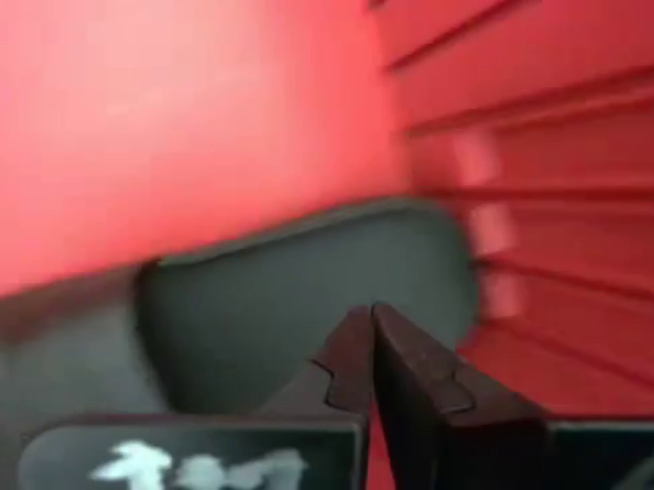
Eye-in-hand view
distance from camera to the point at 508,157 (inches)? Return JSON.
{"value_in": 6.4}
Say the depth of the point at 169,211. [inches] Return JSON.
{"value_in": 8.0}
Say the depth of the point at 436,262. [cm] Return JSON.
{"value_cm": 19.4}
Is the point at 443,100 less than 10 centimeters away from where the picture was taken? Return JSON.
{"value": false}
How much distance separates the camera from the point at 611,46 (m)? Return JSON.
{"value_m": 0.116}
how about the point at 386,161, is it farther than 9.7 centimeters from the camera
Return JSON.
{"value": true}
